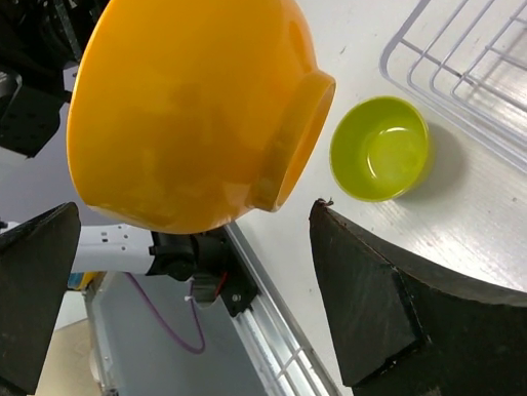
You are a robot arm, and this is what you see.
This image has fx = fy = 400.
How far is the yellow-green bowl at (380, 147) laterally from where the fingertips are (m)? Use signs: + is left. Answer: -0.204
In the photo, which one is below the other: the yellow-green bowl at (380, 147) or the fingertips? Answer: the fingertips
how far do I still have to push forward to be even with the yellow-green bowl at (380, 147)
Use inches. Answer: 9.1
